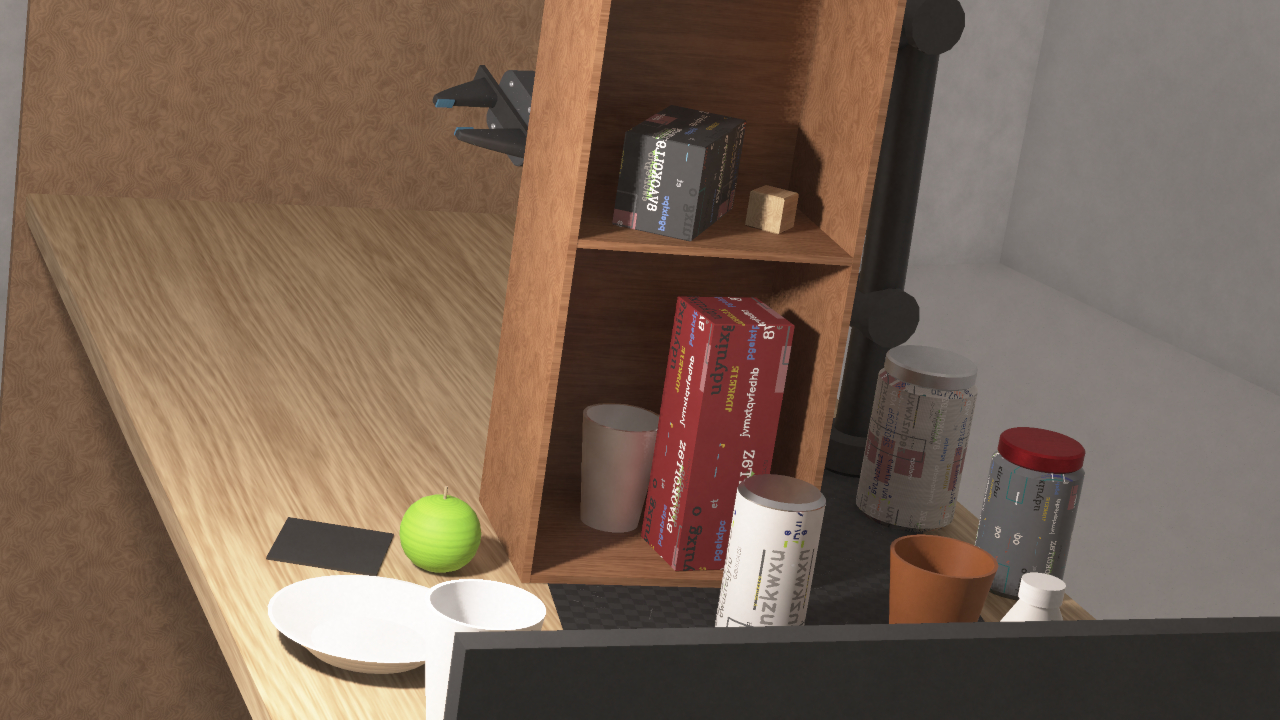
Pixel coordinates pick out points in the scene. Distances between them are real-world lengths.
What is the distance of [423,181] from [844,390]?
32.07 inches

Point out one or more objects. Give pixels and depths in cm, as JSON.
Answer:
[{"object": "box", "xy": [678, 172], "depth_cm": 191.7}, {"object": "jar", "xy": [1030, 505], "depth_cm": 205.3}]

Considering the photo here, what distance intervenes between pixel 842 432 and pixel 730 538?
1.403ft

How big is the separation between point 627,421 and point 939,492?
284mm

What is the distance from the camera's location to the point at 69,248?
262.8 cm

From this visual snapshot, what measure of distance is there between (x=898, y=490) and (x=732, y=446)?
237 millimetres

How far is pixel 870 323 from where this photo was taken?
7.402 feet

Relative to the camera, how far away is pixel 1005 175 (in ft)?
22.212

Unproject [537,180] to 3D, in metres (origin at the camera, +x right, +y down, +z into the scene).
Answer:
(-0.079, -0.139, 1.988)

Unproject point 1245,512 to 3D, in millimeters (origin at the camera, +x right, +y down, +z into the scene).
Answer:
(1233, 311, 5222)

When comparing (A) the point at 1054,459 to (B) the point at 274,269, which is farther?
(B) the point at 274,269

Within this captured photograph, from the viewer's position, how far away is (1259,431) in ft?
18.900

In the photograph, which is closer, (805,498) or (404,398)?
(805,498)

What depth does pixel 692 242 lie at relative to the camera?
1.928 meters

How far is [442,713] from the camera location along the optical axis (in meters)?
1.680

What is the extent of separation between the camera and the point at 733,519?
1900 millimetres

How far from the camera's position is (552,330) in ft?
6.300

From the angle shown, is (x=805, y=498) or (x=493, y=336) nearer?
(x=805, y=498)
